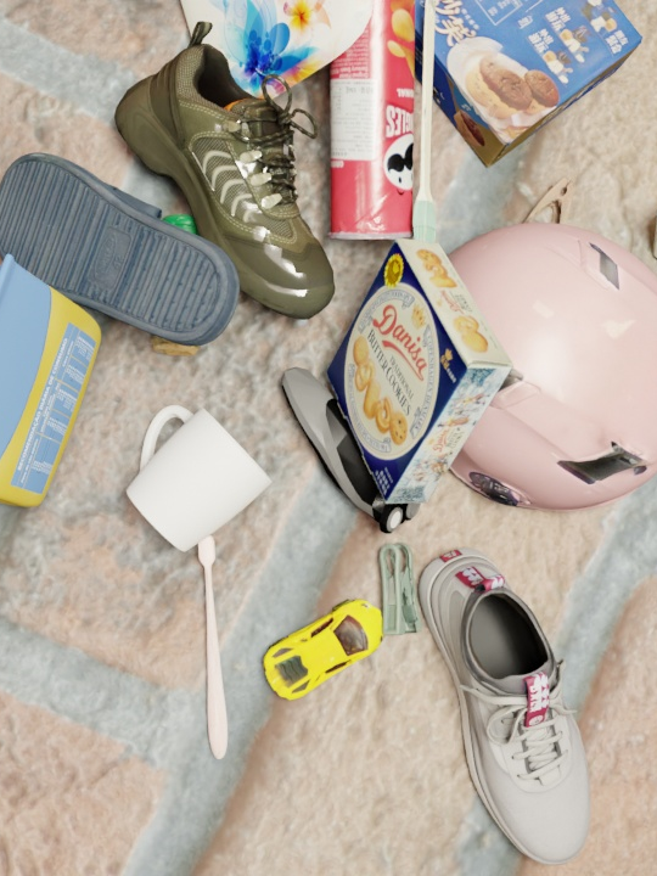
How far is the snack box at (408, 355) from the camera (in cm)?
83.6
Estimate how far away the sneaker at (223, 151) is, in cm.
86.8
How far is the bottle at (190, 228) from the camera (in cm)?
90.6
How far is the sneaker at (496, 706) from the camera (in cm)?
87.1
